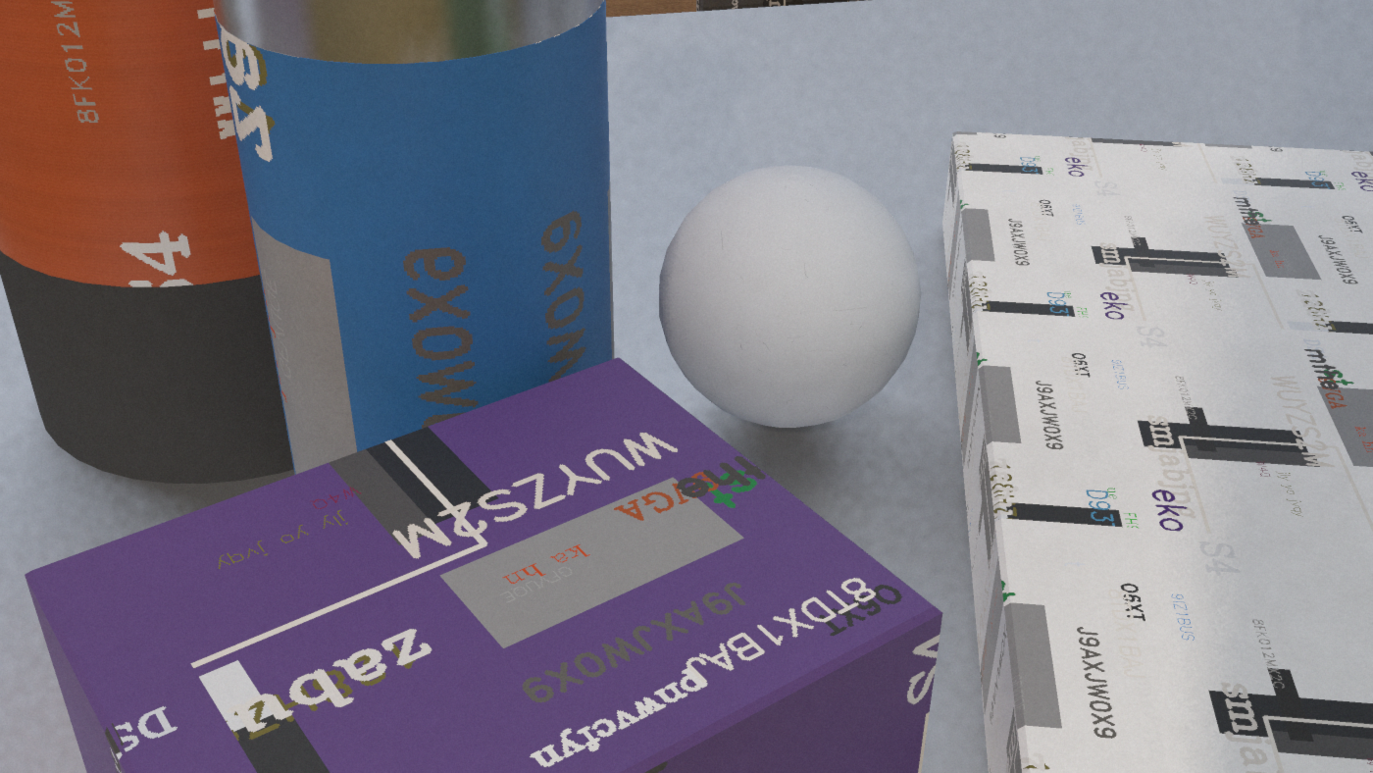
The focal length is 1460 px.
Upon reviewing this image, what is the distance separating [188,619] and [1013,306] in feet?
0.525

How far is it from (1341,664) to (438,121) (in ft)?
0.440

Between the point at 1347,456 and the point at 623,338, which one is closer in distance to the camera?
the point at 1347,456

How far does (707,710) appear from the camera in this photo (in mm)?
150

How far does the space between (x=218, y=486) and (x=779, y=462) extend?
0.100 metres

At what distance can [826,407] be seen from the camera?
25.7 cm

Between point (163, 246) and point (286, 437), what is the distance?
0.139 ft

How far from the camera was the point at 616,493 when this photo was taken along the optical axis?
0.591 feet

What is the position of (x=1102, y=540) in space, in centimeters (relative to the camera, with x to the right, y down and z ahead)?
(6.0, 2.2, 20.9)

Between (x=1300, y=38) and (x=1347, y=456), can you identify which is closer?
(x=1347, y=456)

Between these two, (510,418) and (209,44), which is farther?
(209,44)

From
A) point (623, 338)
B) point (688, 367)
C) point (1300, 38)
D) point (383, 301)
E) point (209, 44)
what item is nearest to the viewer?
point (383, 301)

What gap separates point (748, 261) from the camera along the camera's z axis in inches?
9.69

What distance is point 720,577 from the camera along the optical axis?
6.58 inches

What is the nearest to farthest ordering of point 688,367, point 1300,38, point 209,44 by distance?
point 209,44 → point 688,367 → point 1300,38

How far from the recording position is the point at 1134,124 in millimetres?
398

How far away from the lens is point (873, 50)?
44.4 centimetres

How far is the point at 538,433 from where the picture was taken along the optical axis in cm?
19.1

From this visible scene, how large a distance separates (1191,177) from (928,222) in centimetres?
6.2

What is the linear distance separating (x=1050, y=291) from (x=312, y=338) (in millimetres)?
138

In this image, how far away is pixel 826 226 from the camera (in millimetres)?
247

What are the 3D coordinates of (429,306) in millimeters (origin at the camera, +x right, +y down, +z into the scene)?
(-34, -11, 192)

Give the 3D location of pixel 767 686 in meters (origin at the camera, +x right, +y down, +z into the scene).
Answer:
(0.008, 0.031, 0.153)
